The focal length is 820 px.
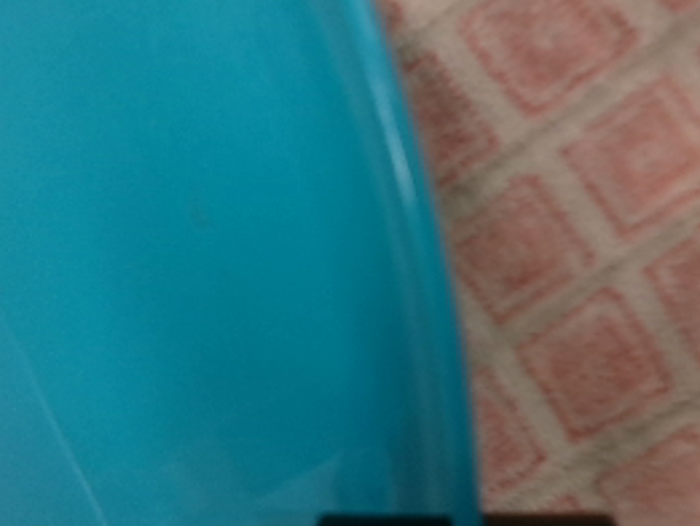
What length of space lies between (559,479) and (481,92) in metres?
0.06

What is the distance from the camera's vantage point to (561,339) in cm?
11.9

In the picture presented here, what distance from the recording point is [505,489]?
0.13m

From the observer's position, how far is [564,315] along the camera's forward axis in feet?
0.39

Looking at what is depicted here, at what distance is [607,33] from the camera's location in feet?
0.35

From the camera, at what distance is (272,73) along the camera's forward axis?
0.386ft

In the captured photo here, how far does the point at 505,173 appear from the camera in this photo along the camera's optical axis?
0.383 feet

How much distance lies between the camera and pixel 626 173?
11.2 cm

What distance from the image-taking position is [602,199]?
114mm

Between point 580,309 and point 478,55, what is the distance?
1.55 inches

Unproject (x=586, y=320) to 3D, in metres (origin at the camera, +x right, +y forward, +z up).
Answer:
(0.034, 0.117, -0.008)

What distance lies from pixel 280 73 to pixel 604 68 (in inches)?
1.78

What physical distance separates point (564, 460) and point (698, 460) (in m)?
0.02

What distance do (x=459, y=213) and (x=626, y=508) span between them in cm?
4.9

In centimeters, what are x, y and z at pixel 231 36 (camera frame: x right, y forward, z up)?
(-1.7, 11.8, 3.2)

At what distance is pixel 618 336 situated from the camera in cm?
11.6

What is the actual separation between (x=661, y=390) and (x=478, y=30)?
0.184 ft

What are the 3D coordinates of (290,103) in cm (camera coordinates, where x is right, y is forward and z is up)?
(-0.8, 11.8, 2.3)
